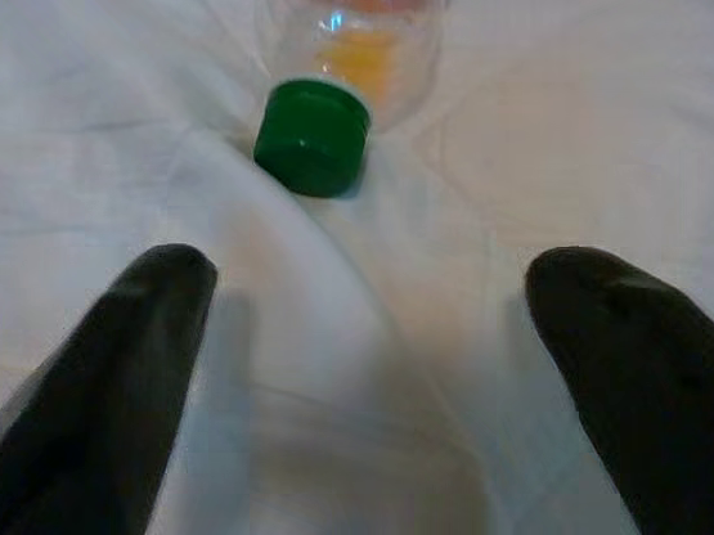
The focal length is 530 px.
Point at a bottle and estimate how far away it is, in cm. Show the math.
Pixel: (353, 1)
Opposite edges: (260, 38), (433, 64)
Apparent span = sqrt((433 - 260)**2 + (64 - 38)**2) = 175 px
Actual span ~ 6.0 cm
Distance = focal length * actual span / apparent span = 530 * 6.0 / 175 = 18.2 cm
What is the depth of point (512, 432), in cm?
11.6
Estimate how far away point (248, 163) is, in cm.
15.4
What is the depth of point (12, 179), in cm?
15.8
